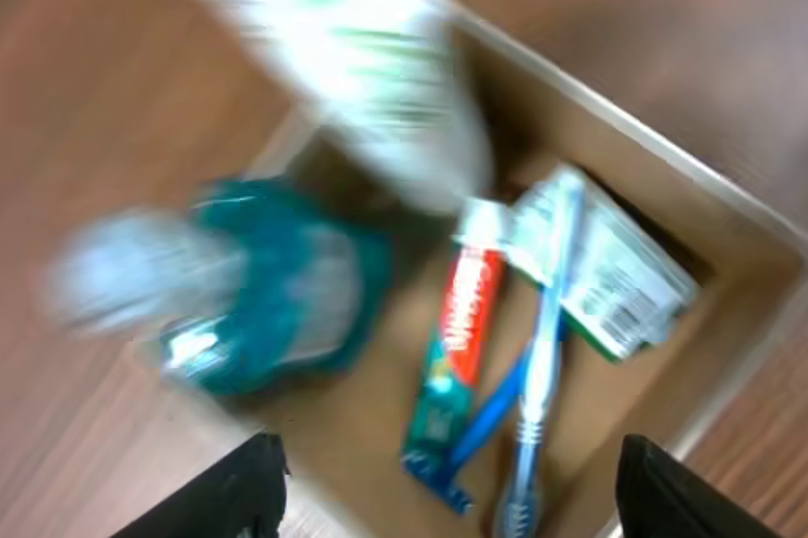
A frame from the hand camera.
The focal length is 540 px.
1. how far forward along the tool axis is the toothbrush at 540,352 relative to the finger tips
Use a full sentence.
Projected onto the approach axis, the distance from the fingertips to the toothbrush at 540,352 comes to 15.1 cm.
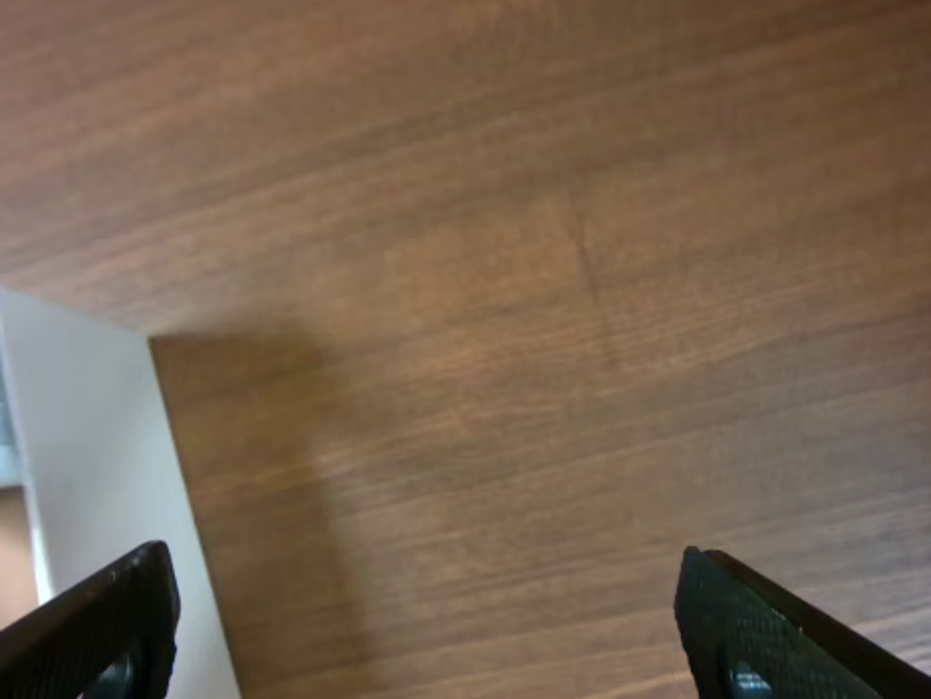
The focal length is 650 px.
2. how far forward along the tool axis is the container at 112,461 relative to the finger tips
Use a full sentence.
Projected onto the approach axis, the distance from the fingertips to the container at 112,461 comes to 14.0 cm.
